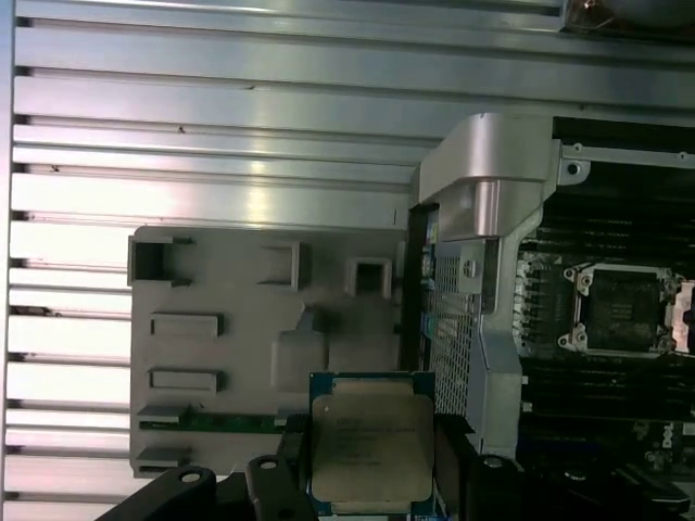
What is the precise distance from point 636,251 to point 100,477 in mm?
489

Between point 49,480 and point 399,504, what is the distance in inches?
14.18

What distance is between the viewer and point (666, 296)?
349 mm

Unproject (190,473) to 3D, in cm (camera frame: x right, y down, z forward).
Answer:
(-3.8, 5.1, 10.6)

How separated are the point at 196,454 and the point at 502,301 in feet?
0.94

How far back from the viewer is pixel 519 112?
364 millimetres

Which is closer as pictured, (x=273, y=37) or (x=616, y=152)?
(x=616, y=152)

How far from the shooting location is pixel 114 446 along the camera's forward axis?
364 mm

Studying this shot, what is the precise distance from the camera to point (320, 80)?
35.9 centimetres

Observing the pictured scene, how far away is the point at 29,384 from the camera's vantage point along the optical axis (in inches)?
14.18

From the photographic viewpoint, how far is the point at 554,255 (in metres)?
0.35

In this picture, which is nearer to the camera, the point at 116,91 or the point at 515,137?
the point at 515,137

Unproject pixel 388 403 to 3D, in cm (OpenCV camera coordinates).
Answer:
(1.5, 4.8, 15.1)

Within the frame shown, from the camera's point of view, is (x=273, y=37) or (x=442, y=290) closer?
(x=442, y=290)

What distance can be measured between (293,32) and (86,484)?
1.389ft

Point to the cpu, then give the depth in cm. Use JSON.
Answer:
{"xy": [371, 440], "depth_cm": 14.9}

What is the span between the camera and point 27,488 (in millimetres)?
364

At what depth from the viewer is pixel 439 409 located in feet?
0.92
